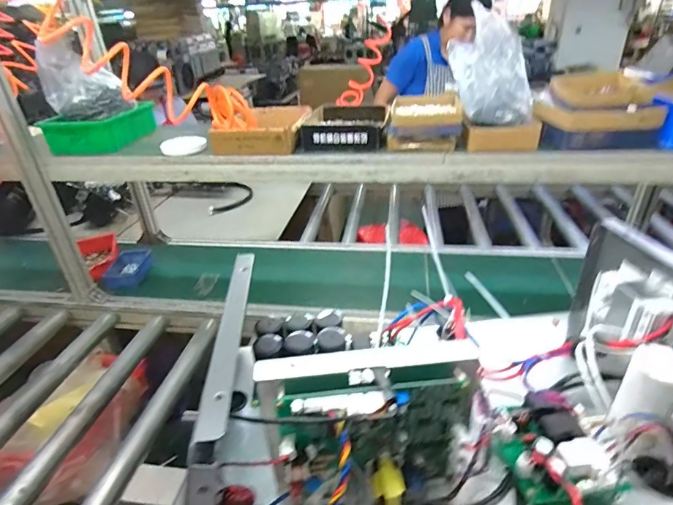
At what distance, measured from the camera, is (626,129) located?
71.6 centimetres

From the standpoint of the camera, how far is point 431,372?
31.9 centimetres

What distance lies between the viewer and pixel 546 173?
78.2cm

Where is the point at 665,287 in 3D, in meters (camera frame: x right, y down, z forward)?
(0.357, 0.038, 0.440)

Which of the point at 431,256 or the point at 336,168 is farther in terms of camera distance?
the point at 431,256

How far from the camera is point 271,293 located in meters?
1.171

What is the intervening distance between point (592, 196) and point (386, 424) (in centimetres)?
176.2

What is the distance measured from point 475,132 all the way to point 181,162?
2.032 ft

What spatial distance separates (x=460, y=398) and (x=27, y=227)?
1878mm

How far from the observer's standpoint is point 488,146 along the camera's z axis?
80.0 centimetres

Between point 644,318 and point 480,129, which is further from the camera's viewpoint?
point 480,129

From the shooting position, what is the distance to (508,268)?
124.0cm

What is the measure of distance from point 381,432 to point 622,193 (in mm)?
1794

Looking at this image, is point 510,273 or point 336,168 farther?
point 510,273

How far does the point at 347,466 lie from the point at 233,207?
155.5cm

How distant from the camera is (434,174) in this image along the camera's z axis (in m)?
0.834

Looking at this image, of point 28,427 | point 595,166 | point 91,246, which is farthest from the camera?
point 91,246

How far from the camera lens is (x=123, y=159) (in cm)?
90.2

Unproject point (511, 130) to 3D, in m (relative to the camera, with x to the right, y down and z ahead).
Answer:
(0.339, -0.236, 0.785)

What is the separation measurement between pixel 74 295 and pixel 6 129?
1.561 ft

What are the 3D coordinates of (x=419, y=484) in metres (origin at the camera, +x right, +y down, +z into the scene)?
(0.070, 0.195, 0.341)

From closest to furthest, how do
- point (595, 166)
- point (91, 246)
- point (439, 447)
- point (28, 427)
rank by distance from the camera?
point (439, 447) → point (595, 166) → point (28, 427) → point (91, 246)

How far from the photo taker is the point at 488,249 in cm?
126.7
